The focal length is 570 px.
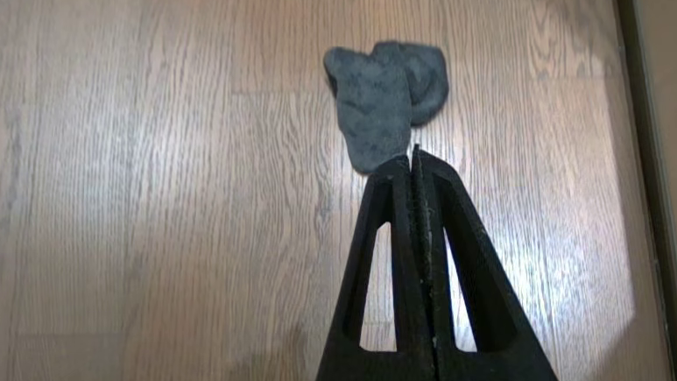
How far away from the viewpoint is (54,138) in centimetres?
74.8

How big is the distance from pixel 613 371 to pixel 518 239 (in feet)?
0.602

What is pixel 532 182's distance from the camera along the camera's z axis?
68.2 centimetres

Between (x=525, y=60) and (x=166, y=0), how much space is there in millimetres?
489

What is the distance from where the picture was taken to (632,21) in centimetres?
67.3

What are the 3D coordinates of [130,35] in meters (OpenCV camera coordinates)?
(-0.280, -0.209, 0.775)

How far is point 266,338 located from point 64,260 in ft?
0.886

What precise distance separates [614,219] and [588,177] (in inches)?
2.32

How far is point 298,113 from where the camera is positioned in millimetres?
725

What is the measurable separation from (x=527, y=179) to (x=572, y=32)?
0.691 feet

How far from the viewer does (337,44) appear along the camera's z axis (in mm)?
745

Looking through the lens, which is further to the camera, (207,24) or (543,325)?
(207,24)

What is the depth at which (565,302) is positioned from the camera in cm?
64.7

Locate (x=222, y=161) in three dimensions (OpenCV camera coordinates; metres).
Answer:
(-0.146, -0.037, 0.718)

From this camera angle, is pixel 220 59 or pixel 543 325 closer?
pixel 543 325

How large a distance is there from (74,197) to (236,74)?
25.6 centimetres

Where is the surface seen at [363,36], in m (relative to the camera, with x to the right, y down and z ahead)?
(0.033, -0.203, 0.745)

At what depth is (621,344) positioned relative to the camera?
633mm

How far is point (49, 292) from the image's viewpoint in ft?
2.292

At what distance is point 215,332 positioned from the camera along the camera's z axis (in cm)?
66.8
